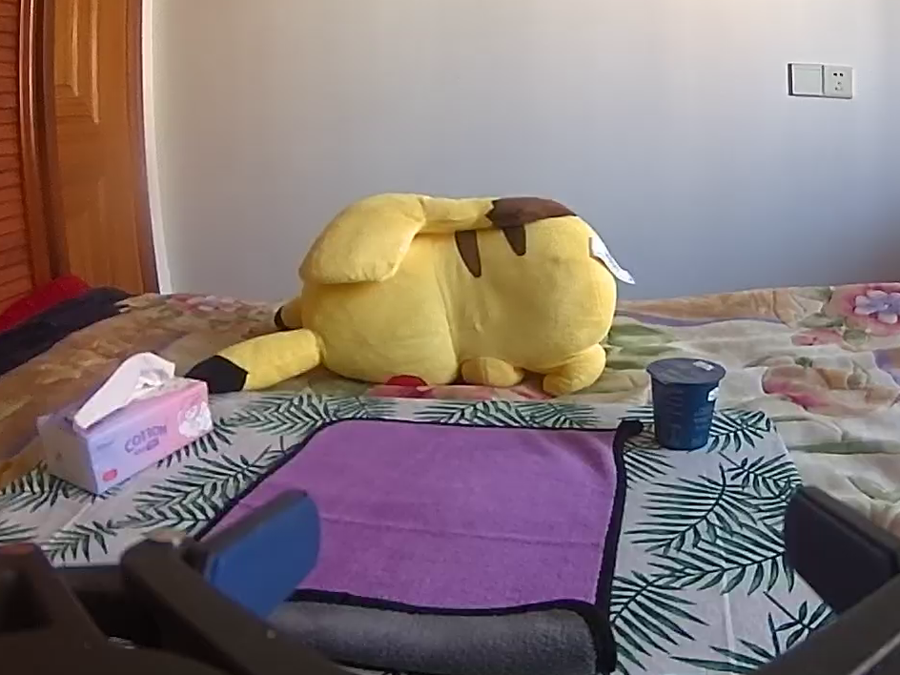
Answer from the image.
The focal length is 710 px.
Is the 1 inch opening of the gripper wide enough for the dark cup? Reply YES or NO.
NO

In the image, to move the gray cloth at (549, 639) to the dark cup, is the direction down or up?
up

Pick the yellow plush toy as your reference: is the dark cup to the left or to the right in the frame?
right

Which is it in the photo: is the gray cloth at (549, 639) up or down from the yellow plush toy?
down

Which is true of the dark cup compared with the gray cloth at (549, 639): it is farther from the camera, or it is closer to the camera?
farther

